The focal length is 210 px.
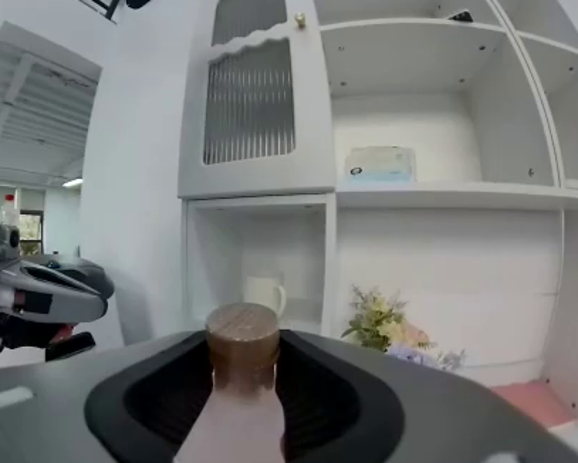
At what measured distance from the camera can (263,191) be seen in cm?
37.2

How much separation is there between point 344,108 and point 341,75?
106 mm

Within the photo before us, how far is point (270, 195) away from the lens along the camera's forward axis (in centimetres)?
38.4

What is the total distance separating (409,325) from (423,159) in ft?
1.463

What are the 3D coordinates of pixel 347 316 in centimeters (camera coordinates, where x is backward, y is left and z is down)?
(-59.3, -17.0, 23.9)

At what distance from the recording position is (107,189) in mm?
918

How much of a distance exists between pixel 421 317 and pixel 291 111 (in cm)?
60.3

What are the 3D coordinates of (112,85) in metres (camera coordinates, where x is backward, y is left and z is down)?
(-0.938, 1.094, -0.960)

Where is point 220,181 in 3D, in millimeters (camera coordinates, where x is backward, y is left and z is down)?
(-395, 130, -99)

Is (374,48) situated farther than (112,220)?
No

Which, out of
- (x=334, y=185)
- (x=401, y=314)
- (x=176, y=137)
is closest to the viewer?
(x=334, y=185)

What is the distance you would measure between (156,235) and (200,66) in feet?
2.161

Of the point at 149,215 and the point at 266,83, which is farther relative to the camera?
the point at 149,215

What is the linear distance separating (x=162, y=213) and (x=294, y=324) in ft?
2.198

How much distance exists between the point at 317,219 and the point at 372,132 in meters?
0.298

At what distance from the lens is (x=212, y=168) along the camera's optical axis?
0.402 m

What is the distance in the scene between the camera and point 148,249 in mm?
805

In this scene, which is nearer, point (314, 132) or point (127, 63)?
point (314, 132)

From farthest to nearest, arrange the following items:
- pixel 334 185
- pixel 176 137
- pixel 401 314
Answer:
1. pixel 176 137
2. pixel 401 314
3. pixel 334 185

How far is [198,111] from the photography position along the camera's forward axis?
417mm

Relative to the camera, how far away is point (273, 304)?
0.434m

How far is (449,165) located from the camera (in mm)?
516

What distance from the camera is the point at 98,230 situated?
37.57 inches
